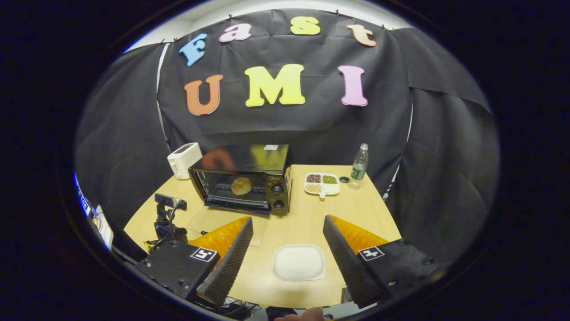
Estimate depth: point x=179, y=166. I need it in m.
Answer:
approx. 0.620 m
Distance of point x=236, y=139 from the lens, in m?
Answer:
approx. 0.878 m
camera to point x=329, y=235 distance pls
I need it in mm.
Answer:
approx. 119 mm
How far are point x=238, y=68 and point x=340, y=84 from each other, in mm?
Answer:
approx. 631 mm
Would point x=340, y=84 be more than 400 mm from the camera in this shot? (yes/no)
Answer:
yes
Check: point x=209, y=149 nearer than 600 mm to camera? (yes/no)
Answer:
no
